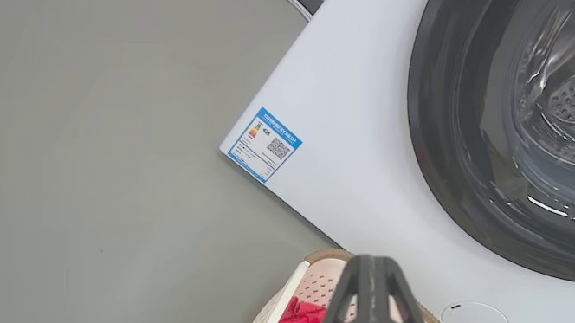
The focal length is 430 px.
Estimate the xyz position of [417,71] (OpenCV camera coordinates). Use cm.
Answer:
(13.0, -9.1, 41.9)

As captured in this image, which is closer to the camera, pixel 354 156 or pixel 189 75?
pixel 354 156

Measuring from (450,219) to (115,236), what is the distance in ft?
1.355

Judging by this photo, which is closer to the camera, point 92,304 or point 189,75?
point 92,304

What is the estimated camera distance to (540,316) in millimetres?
566

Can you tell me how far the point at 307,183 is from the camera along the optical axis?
61.0cm

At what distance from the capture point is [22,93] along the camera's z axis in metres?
0.581

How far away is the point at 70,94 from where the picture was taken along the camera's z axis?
24.09 inches

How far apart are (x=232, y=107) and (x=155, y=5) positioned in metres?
0.219

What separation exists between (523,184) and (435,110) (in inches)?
5.78

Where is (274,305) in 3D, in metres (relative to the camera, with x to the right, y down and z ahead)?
(-0.013, 0.138, 0.405)

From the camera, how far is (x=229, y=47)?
2.715ft

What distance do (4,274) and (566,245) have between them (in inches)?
24.28

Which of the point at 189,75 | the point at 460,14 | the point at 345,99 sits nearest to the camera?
the point at 460,14

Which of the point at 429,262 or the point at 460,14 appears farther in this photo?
the point at 429,262

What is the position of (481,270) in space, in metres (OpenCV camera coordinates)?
(0.278, 0.158, 0.563)

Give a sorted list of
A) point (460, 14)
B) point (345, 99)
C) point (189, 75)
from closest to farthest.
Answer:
point (460, 14) < point (345, 99) < point (189, 75)

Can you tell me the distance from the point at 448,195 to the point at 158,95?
446mm

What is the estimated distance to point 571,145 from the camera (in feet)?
1.435

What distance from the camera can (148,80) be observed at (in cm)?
68.9

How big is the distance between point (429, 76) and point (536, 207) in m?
0.214

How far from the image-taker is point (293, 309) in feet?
1.740

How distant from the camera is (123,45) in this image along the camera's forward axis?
0.705 meters
